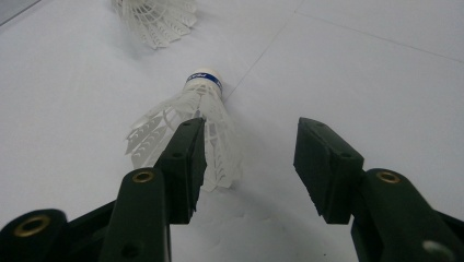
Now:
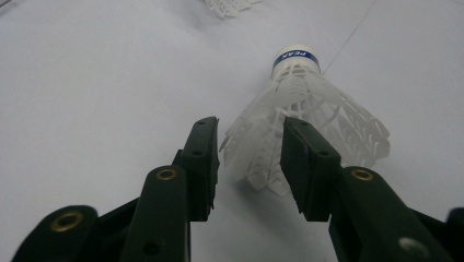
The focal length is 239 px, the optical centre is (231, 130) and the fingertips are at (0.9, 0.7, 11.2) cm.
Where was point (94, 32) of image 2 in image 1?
[47, 65]
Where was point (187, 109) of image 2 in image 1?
[121, 126]
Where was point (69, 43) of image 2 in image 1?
[24, 75]
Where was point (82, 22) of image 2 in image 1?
[37, 57]
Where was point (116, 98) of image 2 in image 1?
[61, 120]
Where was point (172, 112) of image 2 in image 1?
[108, 130]
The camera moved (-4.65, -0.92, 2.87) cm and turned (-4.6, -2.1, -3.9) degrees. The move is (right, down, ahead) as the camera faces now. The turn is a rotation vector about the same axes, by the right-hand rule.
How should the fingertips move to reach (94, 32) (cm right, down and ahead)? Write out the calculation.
Same point in image 1: (47, 65)
Lens distortion: small
Without the rotation = (47, 65) rotated by (4.6, 2.1, 3.9) degrees = (61, 34)
Shift in x = 61 − 94 = -33 px
Pixels from centre = 61 − 231 = -170 px
Depth = (focal length × move right − pixels from centre × move ahead) ÷ shift = (239 × (-4.65) − (-170) × 2.87) ÷ (-33) = (-1111.35 − (-487.9)) ÷ (-33) = -623.45 ÷ (-33) = 18.9 cm
Right of the camera ≈ -11.0 cm
Down from the camera ≈ -7.9 cm
From the fingertips = (right, down, depth) − fingertips = (-11.0, -7.9, 18.9) − (0.9, 0.7, 11.2) = (-11.9, -8.6, 7.7) cm
Between the fingers? no
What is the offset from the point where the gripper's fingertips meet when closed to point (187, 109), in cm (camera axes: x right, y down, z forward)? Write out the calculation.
Same point in image 1: (121, 126)
Lens distortion: small
Without the rotation = (121, 126) rotated by (4.6, 2.1, 3.9) degrees = (132, 100)
Shift in x = 132 − 187 = -55 px
Pixels from centre = 132 − 231 = -99 px
Depth = (focal length × move right − pixels from centre × move ahead) ÷ shift = (239 × (-4.65) − (-99) × 2.87) ÷ (-55) = (-1111.35 − (-284.13)) ÷ (-55) = -827.22 ÷ (-55) = 15.0 cm
Right of the camera = (x − centre x) × depth ÷ focal length = (187 − 231) × 15.0 ÷ 239 = -2.8 cm
Down from the camera = (y − centre y) × depth ÷ focal length = (109 − 130) × 15.0 ÷ 239 = -1.3 cm
From the fingertips = (right, down, depth) − fingertips = (-2.8, -1.3, 15.0) − (0.9, 0.7, 11.2) = (-3.7, -2.0, 3.8) cm
Between the fingers? no
